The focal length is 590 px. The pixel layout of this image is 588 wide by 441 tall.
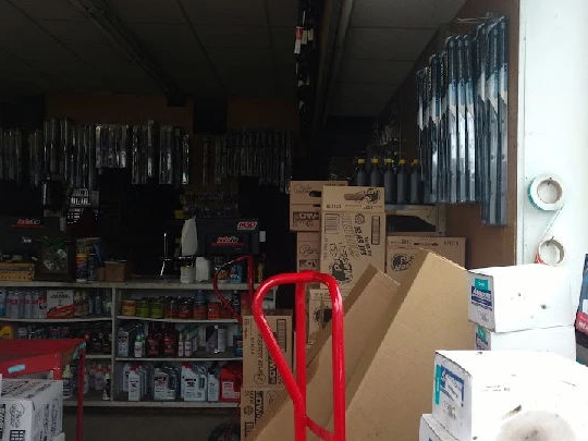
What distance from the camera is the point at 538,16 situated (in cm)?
232

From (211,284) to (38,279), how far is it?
1.50m

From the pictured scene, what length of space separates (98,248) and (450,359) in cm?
451

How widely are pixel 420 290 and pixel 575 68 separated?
1.16 metres

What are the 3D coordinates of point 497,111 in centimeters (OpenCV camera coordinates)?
(84, -45, 239)

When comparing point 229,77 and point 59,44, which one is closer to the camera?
point 59,44

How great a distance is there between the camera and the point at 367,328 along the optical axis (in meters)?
2.50

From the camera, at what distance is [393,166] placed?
3848 millimetres

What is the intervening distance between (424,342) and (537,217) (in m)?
0.77

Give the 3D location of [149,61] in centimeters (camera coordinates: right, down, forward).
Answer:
(-132, -145, 540)

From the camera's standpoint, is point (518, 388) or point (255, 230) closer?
point (518, 388)

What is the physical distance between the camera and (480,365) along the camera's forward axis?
1.21m

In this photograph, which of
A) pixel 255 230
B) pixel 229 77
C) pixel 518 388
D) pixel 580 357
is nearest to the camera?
pixel 518 388

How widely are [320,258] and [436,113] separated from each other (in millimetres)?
1082

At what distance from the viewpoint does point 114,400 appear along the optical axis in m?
5.02

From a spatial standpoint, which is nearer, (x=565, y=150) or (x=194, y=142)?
(x=565, y=150)

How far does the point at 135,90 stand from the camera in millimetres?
6804

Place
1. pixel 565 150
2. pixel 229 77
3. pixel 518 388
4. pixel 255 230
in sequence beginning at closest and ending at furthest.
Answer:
1. pixel 518 388
2. pixel 565 150
3. pixel 255 230
4. pixel 229 77

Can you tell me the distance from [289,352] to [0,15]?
325 cm

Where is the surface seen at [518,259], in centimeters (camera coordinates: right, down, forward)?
(91, 16, 236)

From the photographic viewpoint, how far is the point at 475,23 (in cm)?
280

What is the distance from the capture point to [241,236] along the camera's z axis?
5.02 m

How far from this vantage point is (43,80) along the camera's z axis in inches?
250
